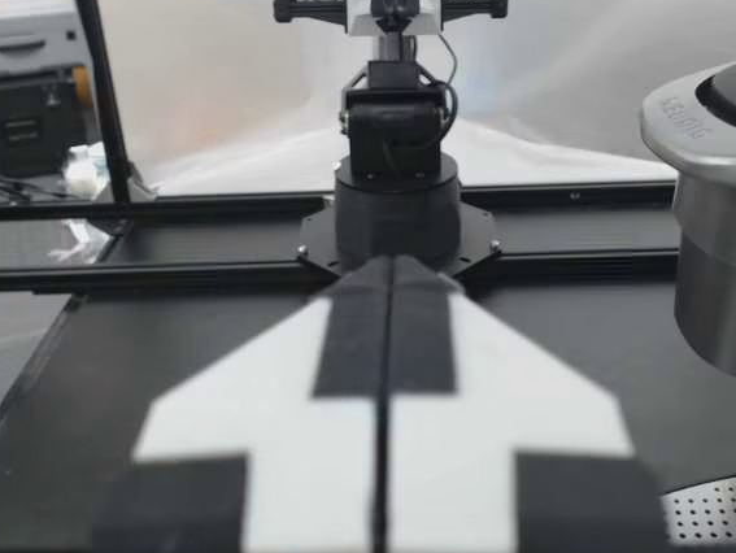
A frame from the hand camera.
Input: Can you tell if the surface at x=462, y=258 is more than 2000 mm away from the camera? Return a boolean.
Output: False
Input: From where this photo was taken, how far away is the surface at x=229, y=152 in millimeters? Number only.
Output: 1035
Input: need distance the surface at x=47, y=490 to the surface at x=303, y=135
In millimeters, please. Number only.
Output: 580
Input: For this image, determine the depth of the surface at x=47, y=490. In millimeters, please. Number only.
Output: 560
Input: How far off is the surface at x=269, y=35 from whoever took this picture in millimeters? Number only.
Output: 961
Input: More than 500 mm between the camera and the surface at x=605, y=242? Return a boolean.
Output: True
